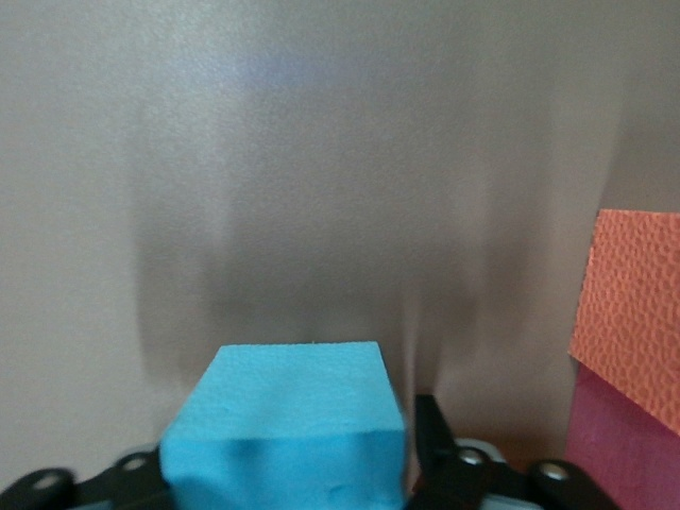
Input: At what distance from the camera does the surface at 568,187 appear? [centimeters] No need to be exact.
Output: The camera is 15 cm from the surface at 568,187.
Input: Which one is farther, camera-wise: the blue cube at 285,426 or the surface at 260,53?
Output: That's the surface at 260,53.
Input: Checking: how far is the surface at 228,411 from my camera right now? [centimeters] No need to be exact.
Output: It's roughly 10 cm from the lens.
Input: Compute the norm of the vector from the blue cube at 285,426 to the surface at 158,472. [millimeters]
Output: I'd say 31 mm.
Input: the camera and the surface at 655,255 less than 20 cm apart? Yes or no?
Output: yes
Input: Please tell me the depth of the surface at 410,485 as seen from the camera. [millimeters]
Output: Somewhere near 165 mm.
